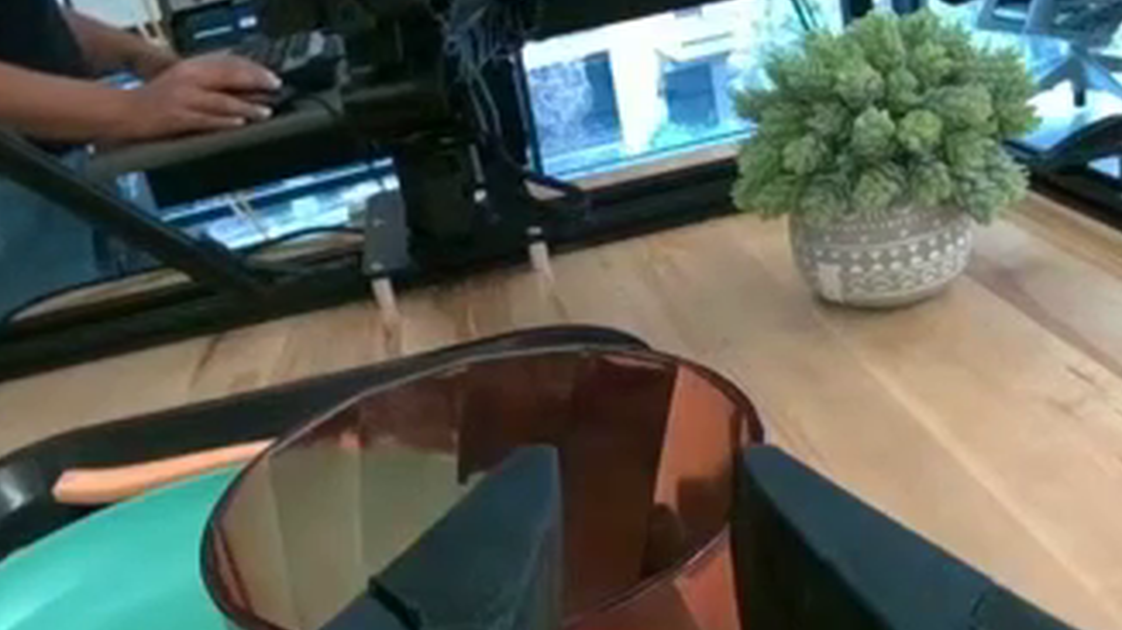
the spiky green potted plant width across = 13.3 centimetres
